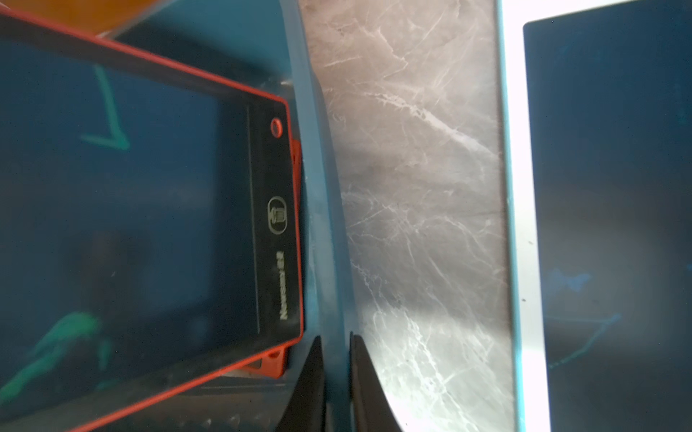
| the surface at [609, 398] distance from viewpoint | 10.5cm |
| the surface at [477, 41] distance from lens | 14.9cm |
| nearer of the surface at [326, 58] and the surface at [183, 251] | The surface at [183, 251] |
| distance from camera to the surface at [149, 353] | 9.8cm |
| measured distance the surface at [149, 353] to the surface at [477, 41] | 22.8cm |
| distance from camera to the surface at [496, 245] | 12.9cm |
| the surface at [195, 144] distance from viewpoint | 11.7cm |
